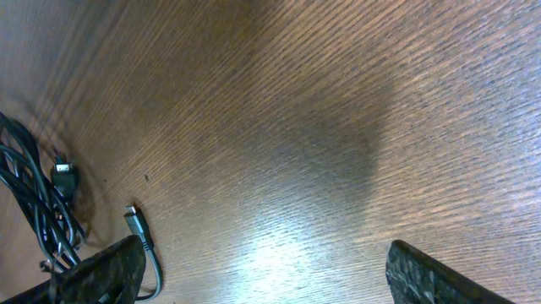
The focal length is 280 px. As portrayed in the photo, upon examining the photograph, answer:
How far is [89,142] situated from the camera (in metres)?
0.239

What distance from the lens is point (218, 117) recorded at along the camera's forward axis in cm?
15.8

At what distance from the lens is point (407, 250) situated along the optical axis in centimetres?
8.4

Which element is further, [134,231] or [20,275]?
[20,275]

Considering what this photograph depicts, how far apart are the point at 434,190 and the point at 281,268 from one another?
0.351ft

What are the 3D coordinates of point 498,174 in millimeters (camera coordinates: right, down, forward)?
(87, 9, 103)

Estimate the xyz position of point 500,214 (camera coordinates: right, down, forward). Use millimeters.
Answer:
(92, 25, 107)

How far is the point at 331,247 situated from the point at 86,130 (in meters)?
0.220

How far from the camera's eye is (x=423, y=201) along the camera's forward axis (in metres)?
0.119

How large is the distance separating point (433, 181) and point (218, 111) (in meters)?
0.112

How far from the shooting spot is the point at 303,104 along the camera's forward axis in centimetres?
13.0

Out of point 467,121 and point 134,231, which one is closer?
point 467,121

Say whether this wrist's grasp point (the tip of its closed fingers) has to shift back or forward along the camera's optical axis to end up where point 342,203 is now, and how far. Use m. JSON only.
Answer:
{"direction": "forward", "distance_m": 0.045}

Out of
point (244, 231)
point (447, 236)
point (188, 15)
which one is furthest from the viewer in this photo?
point (244, 231)

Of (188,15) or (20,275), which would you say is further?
(20,275)

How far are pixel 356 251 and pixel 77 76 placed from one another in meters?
0.236

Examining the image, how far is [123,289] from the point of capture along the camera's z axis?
0.270ft

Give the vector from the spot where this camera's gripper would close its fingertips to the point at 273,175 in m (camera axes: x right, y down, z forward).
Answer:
(0.003, -0.021, 0.059)

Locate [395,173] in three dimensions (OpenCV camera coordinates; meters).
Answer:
(0.056, 0.010, 0.121)

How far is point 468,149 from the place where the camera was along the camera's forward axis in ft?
0.342

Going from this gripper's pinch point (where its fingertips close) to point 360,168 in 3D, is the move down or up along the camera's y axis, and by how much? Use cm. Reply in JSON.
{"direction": "up", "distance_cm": 2.7}

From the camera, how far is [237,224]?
18.4 cm

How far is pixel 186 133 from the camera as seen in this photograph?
0.176 meters

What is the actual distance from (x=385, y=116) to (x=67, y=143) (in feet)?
0.928

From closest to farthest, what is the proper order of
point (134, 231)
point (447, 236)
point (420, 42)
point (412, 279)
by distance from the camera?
point (412, 279)
point (420, 42)
point (447, 236)
point (134, 231)

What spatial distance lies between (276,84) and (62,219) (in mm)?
293

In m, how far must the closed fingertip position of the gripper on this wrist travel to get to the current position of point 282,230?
0.073
